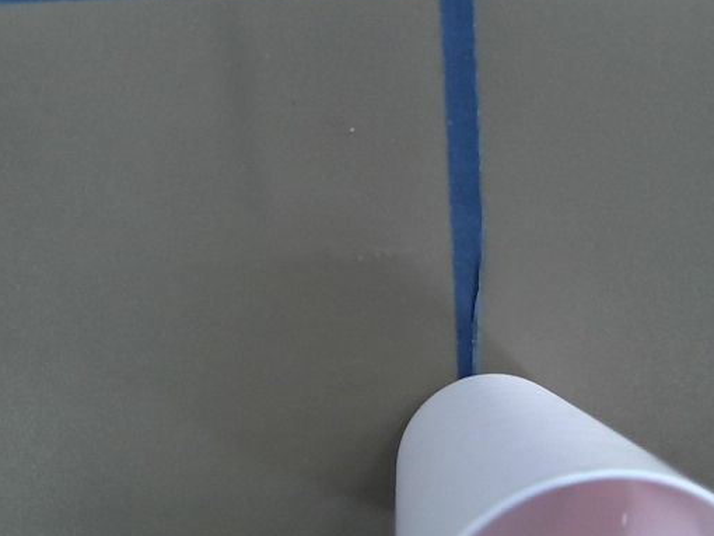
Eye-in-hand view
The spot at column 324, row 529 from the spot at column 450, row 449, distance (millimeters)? 68 mm
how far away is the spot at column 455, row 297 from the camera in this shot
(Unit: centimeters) 20.3 cm
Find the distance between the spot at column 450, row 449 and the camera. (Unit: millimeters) 170 mm
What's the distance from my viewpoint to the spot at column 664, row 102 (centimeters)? 19.4 cm
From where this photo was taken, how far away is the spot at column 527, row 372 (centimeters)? 20.9 cm
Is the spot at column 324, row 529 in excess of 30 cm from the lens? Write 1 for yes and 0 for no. 0
